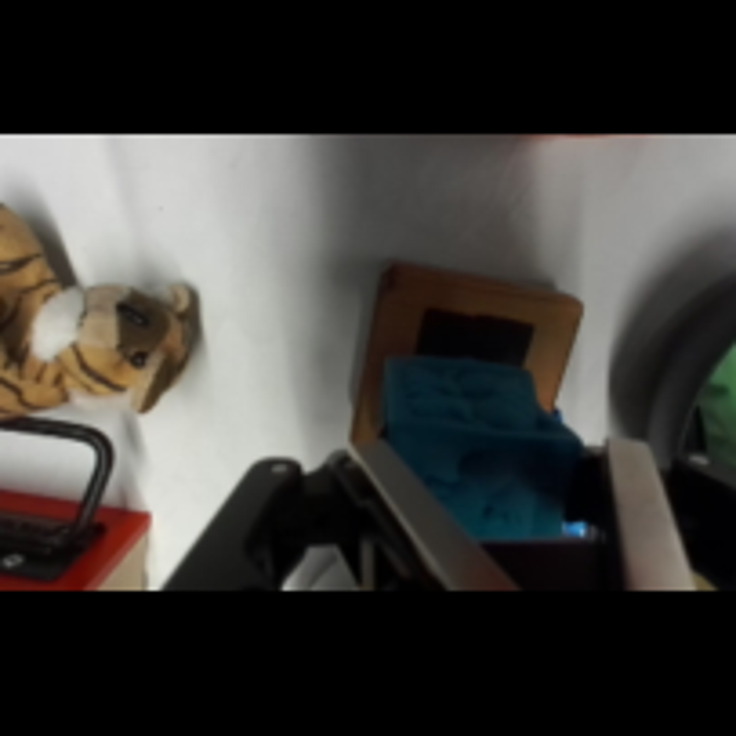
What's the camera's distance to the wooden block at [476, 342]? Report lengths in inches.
The camera is separated from the wooden block at [476, 342] by 7.5 in.
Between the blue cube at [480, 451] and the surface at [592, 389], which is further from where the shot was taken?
For the surface at [592, 389] versus the blue cube at [480, 451], the deeper object is the surface at [592, 389].
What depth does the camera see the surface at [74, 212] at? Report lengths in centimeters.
In this image, the depth of the surface at [74, 212] is roughly 21.4 cm.
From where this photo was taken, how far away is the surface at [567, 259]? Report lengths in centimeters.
From the lens, the surface at [567, 259] is about 21.6 cm away.
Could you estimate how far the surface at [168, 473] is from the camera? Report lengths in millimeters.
The surface at [168, 473] is at a depth of 256 mm.
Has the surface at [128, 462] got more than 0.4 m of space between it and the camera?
No
